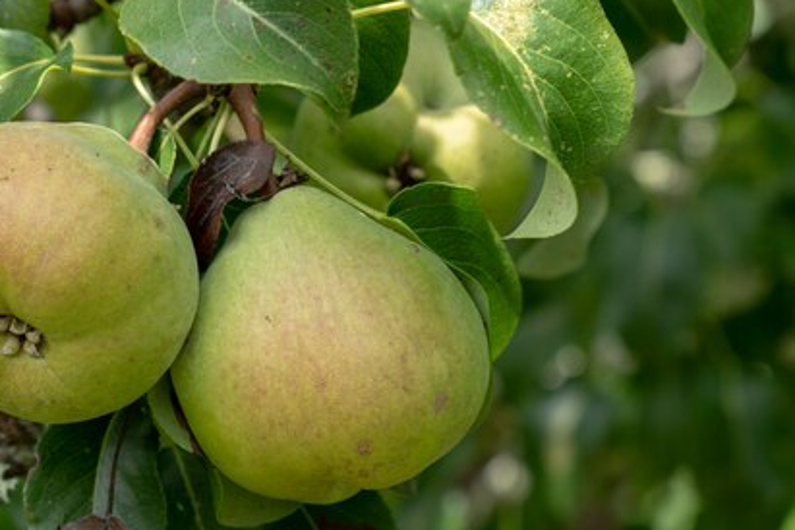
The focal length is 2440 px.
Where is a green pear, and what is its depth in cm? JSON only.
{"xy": [327, 353], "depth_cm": 52.6}
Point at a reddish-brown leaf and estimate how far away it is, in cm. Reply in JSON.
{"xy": [225, 188], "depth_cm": 55.9}
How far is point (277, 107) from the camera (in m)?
0.746
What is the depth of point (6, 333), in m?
0.538
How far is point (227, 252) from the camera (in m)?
0.554
